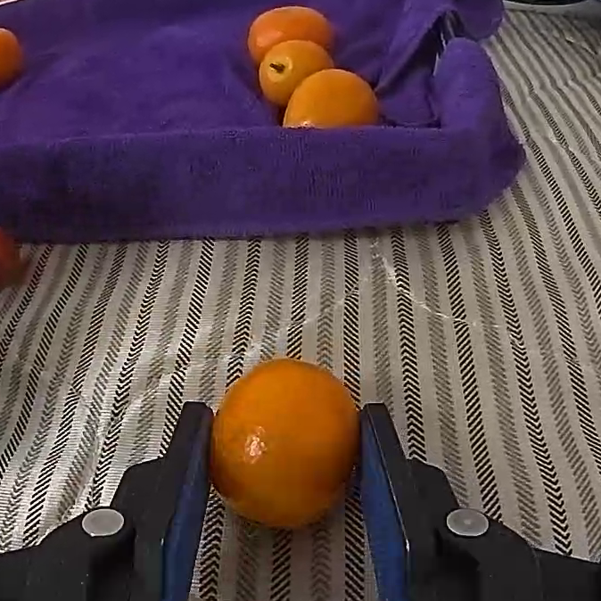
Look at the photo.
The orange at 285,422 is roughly 3 centimeters across.
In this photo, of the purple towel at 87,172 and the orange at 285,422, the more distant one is the purple towel.
